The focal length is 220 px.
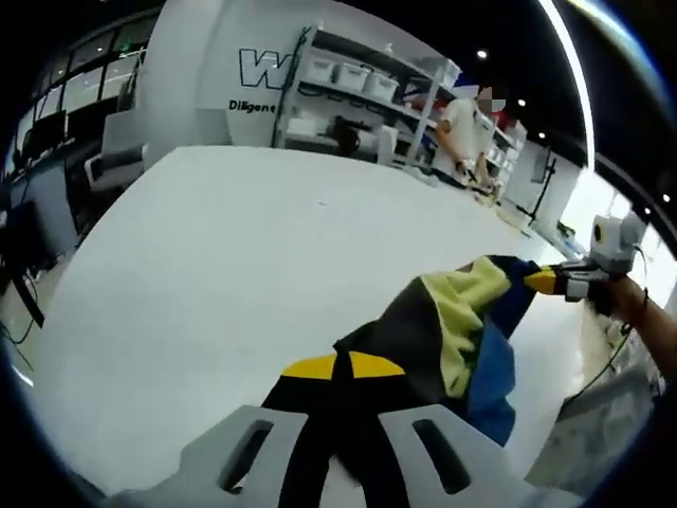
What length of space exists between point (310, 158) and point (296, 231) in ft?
2.027

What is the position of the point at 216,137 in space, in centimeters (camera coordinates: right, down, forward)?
(-104.0, -95.8, 144.3)

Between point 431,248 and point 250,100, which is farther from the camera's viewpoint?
point 250,100

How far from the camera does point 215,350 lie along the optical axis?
0.163m

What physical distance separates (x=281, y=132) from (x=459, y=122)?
1.460 metres

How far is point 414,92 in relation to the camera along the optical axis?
97.98 inches

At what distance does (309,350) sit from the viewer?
195 millimetres

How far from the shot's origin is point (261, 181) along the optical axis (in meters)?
0.512

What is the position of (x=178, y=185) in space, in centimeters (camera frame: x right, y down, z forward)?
(-38.0, -15.7, 39.7)

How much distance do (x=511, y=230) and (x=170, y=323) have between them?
131.8 cm

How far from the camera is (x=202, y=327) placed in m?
0.177

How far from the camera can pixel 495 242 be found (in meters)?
0.640

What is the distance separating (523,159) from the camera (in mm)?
3514

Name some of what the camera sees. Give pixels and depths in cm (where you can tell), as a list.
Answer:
- garment (455, 328)
- person (465, 122): 118.4 cm
- white tabletop (233, 265): 25.8 cm

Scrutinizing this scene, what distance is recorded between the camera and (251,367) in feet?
0.536

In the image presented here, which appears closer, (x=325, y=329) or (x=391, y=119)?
(x=325, y=329)

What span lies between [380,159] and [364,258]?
1.945 metres

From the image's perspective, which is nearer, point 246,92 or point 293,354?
point 293,354
